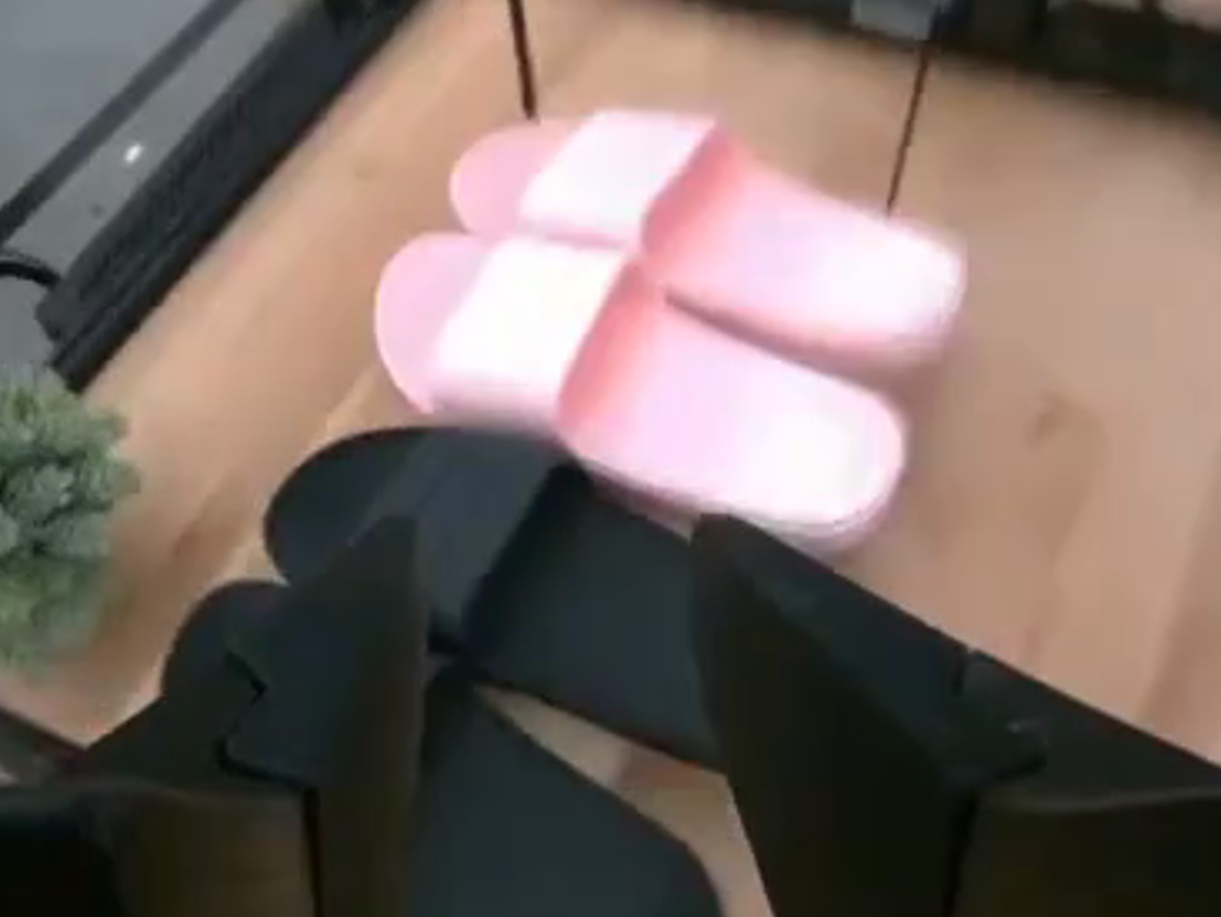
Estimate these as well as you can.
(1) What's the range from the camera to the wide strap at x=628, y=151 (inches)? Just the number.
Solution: 19.0
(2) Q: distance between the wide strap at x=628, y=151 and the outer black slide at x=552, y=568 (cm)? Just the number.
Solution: 19.1
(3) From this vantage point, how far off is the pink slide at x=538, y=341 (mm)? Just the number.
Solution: 440
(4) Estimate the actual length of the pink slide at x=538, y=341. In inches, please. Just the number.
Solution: 9.5
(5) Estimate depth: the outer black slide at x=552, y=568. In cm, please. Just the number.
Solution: 41.4
